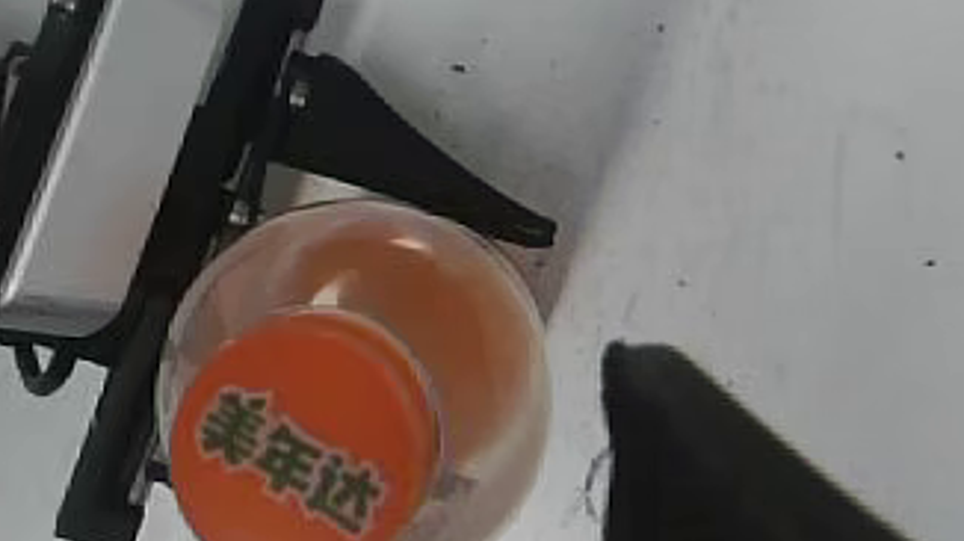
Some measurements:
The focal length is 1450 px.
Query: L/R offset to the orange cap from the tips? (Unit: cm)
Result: 0.4 centimetres right
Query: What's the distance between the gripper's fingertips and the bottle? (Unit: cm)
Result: around 5.0 centimetres
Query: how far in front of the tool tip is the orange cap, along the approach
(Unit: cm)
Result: around 4.1 centimetres
